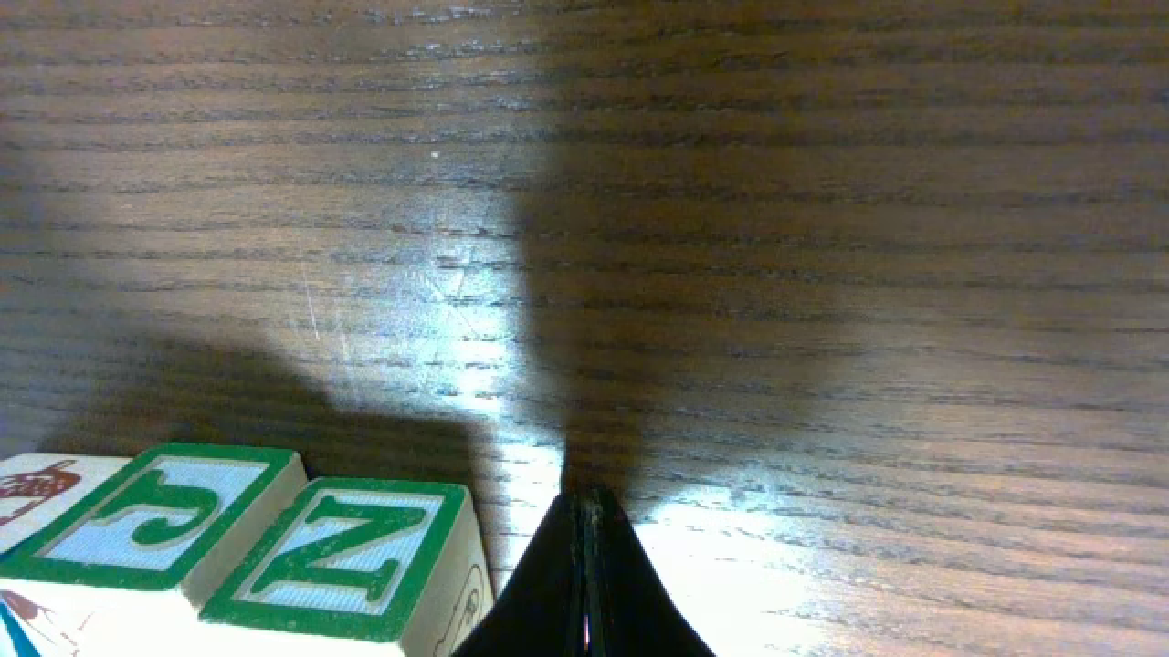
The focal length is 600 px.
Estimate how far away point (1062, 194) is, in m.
0.064
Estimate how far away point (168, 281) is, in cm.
8.8
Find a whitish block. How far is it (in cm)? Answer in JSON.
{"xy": [358, 583], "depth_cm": 7.9}
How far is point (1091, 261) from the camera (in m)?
0.067
